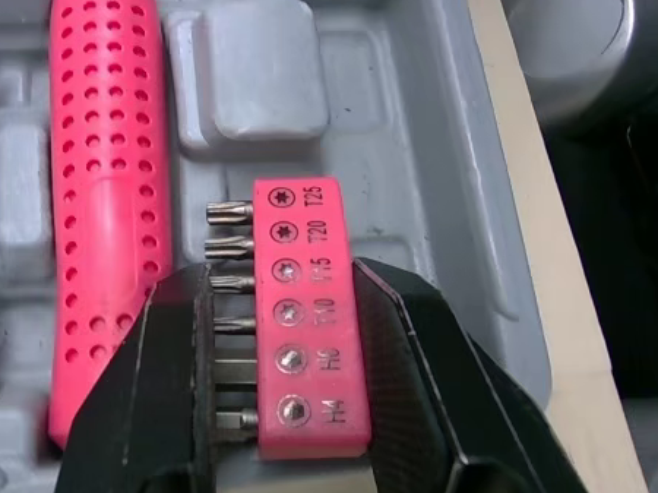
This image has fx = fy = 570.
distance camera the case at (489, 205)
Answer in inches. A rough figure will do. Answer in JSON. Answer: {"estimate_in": 4}
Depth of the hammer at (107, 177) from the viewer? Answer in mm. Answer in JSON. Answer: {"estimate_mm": 99}
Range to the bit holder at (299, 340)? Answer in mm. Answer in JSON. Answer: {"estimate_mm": 89}
